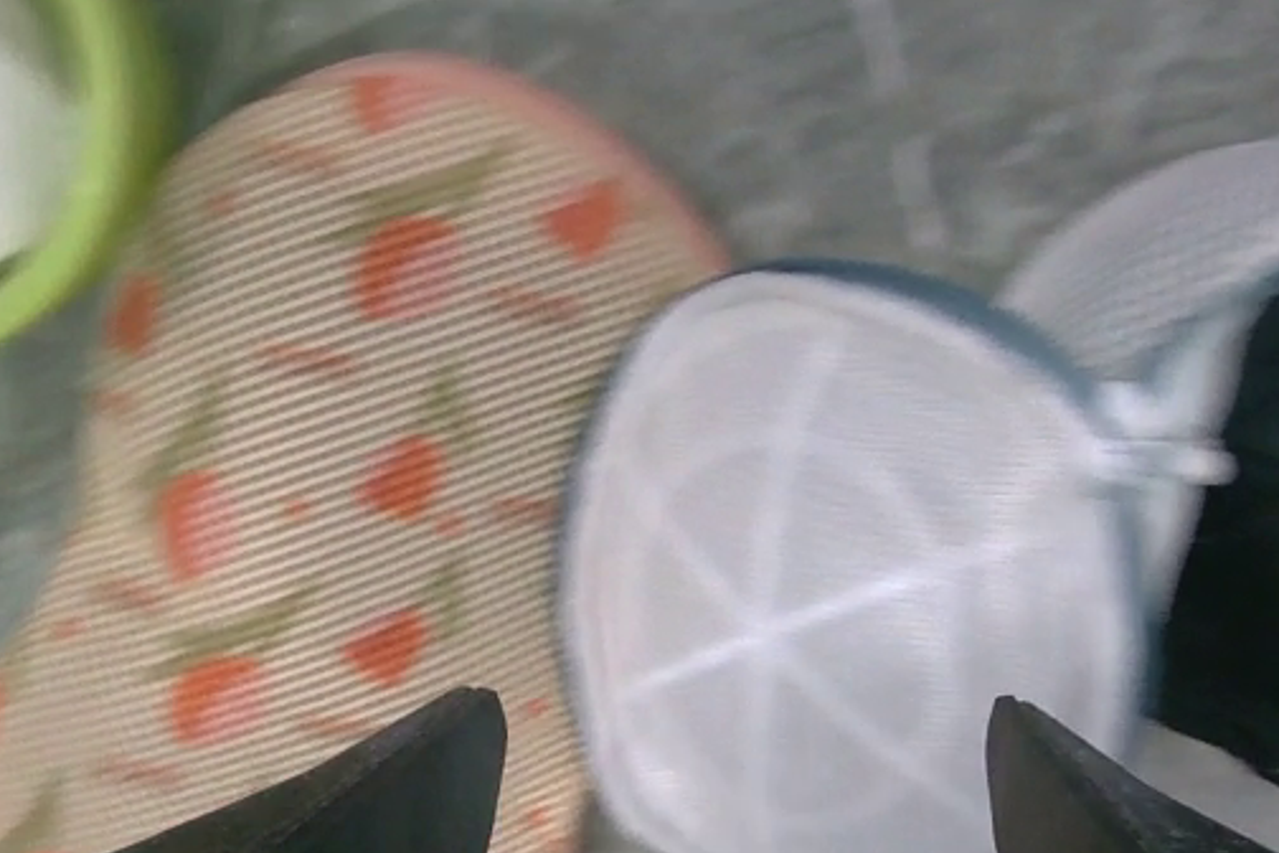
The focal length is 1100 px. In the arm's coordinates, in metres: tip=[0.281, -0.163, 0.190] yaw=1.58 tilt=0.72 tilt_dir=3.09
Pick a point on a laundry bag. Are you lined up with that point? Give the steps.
Laundry bag: pixel (899, 463)
Where the gripper would land if lowered straight down: (736, 587)
Offset right in the image ≈ 0.032 m
Offset up in the image ≈ 0.030 m
Image right, in the arm's axes = (cos(yaw), sin(yaw)) = (cos(1.58), sin(1.58)) = (-0.009, 1.000)
Image up, in the arm's axes = (-sin(yaw), cos(yaw)) = (-1.000, -0.009)
Move = offset right × image right + offset up × image up = 0.032 × (-0.009, 1.000) + 0.030 × (-1.000, -0.009) = (-0.030, 0.032) m
New position = tip + move = (0.281, -0.163) + (-0.030, 0.032) = (0.251, -0.131) m
Distance to move = √((-0.030)² + 0.032²) = 0.044 m
Lined up (within 0.02 m)? 0.044 ≥ 0.02, so no
